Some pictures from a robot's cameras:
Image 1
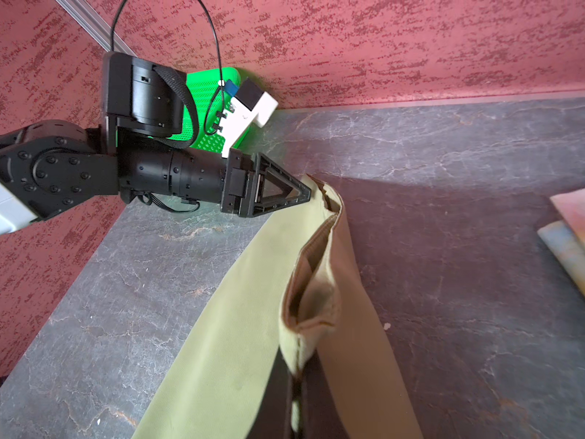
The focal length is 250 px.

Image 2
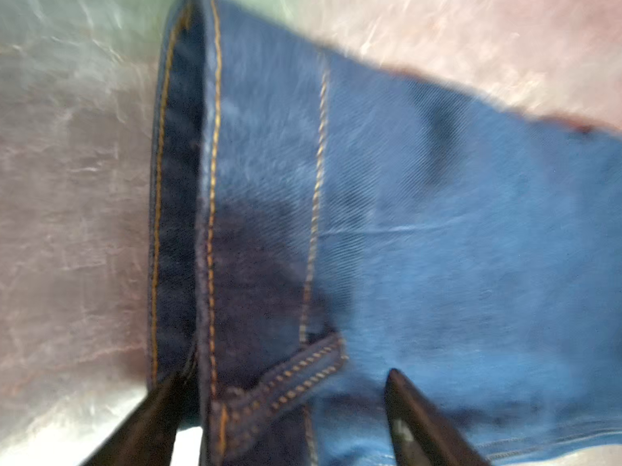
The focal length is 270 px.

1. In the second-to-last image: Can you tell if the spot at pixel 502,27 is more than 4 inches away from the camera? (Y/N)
Y
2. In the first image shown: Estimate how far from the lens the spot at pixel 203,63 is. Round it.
The spot at pixel 203,63 sits 21 inches from the camera.
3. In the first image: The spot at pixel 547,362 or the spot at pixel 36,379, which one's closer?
Of the spot at pixel 36,379 and the spot at pixel 547,362, nearest the camera position is the spot at pixel 547,362.
